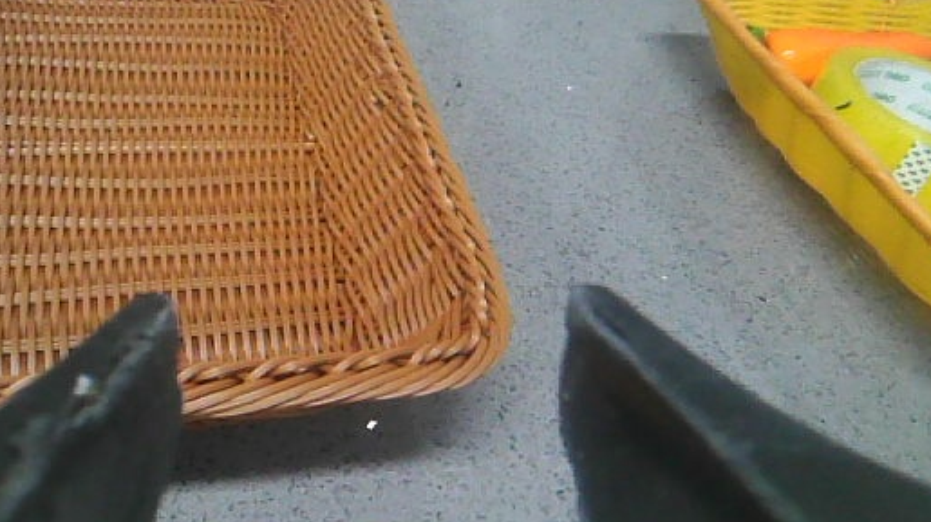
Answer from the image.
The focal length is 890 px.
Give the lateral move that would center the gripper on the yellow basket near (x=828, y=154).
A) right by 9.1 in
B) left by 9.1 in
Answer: A
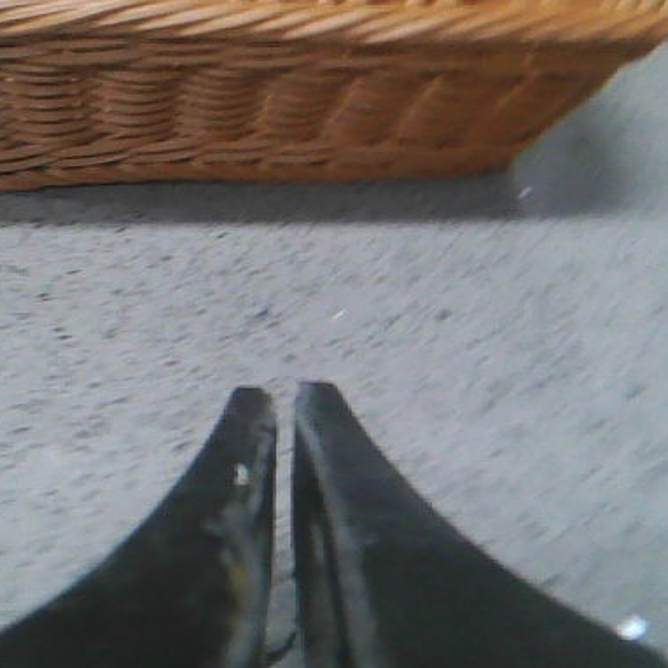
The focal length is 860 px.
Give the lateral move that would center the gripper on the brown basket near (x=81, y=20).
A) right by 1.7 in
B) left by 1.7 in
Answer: B
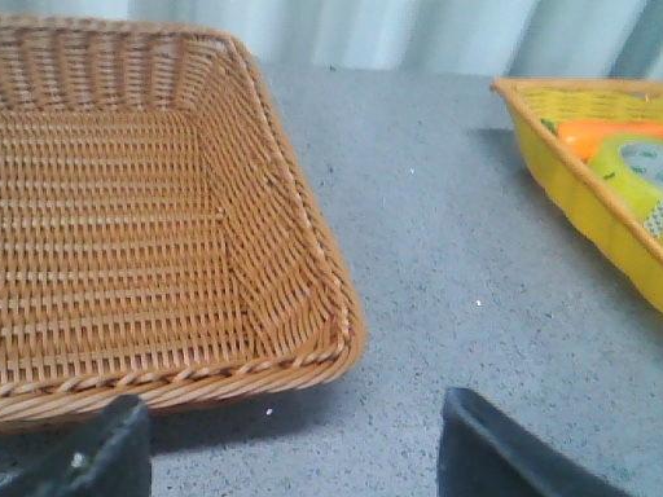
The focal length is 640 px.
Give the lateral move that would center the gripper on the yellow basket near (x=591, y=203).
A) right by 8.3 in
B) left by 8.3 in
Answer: A
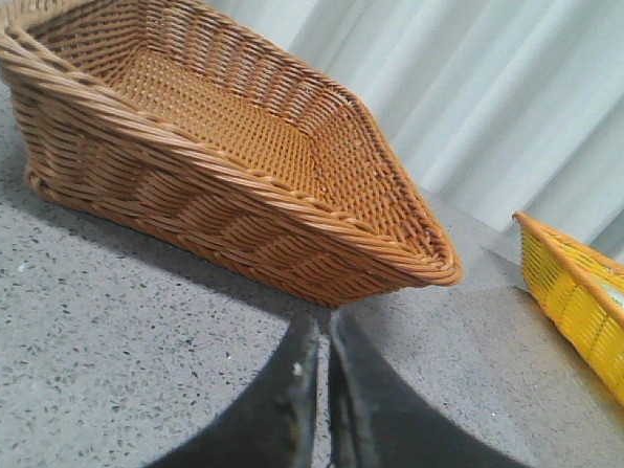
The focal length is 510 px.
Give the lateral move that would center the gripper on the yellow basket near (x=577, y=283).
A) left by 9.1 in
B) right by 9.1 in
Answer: B
